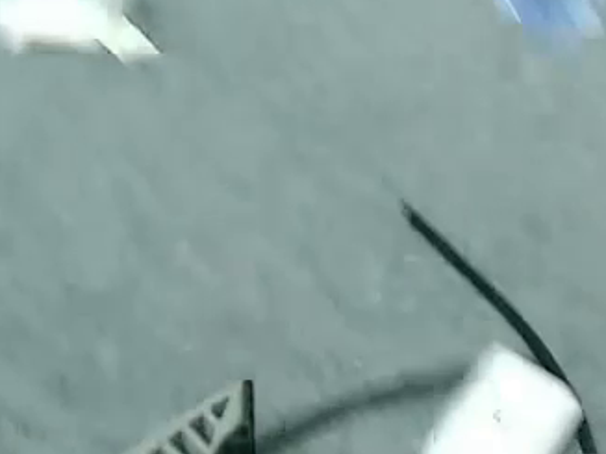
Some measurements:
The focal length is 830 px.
From where the picture was taken, pixel x=573, y=406 is about 248 mm away.
From where the picture was taken, pixel x=17, y=26 is about 356 mm away.
From where the picture was taken, the white socket block at pixel x=497, y=438 is about 240 mm away.
From where the picture was taken, the grey counter at pixel x=125, y=227 is about 293 mm away.
From where the picture was taken, pixel x=97, y=314 is about 270 mm away.
